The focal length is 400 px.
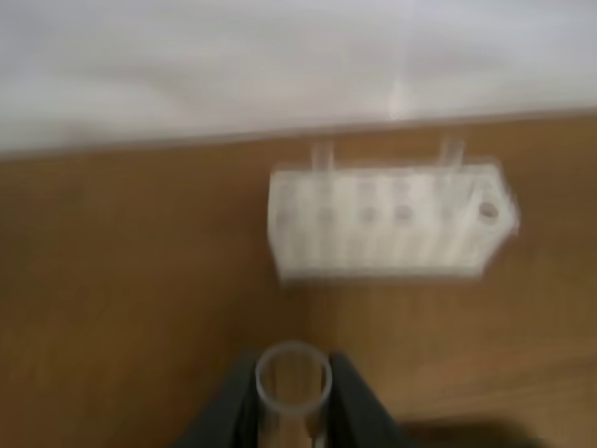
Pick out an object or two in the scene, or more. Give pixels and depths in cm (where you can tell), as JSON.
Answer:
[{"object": "rack", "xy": [386, 224], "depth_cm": 31.7}, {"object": "test tube", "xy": [292, 371]}]

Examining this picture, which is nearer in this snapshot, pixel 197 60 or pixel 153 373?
pixel 153 373

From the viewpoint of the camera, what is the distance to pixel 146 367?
0.34 meters

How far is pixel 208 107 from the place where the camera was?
45.5 centimetres

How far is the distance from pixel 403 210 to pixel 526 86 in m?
0.25

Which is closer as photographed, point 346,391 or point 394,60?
point 346,391

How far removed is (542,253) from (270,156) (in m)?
0.29

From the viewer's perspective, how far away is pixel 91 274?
1.279 feet

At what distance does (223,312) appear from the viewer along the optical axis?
0.36m

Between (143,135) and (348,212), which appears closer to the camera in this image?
(348,212)

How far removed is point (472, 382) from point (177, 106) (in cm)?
39.9

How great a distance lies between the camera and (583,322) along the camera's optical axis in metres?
0.34

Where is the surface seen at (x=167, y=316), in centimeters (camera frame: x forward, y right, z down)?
(36.3, -12.0, 8.4)

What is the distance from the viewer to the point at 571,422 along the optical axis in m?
0.30

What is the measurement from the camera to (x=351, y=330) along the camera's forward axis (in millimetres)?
347

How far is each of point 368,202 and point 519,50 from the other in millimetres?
243

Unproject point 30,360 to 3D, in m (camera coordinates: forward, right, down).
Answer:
(0.350, -0.238, 0.121)

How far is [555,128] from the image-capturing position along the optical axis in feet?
1.46
